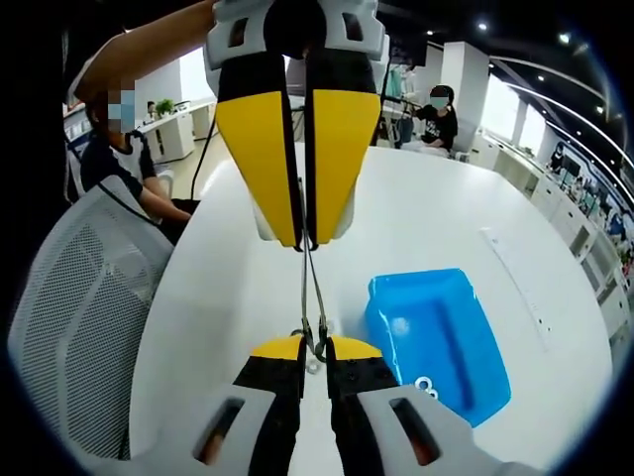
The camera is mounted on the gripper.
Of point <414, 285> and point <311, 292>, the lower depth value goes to point <414, 285>.
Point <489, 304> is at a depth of twenty-two centimetres.
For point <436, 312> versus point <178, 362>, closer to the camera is point <178, 362>.
